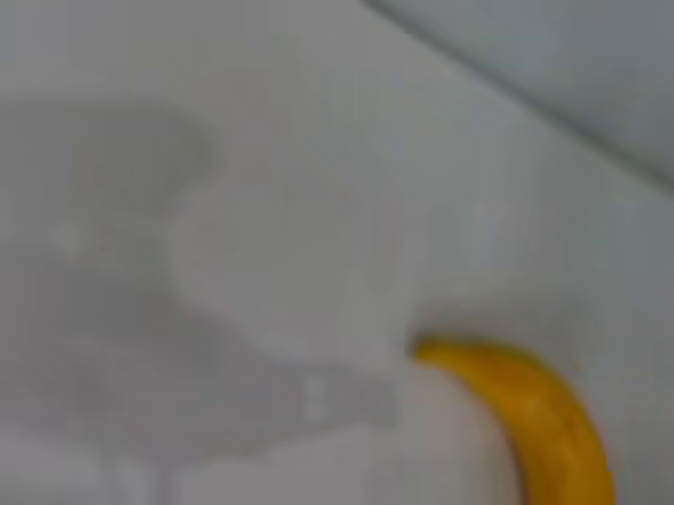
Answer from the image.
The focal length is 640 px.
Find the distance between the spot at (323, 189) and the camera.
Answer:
approximately 30.3 centimetres
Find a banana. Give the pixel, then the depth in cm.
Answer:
(538, 421), 29.8 centimetres
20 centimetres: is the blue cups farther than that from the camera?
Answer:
I can't spot any blue cups.
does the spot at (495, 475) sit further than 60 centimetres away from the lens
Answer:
no
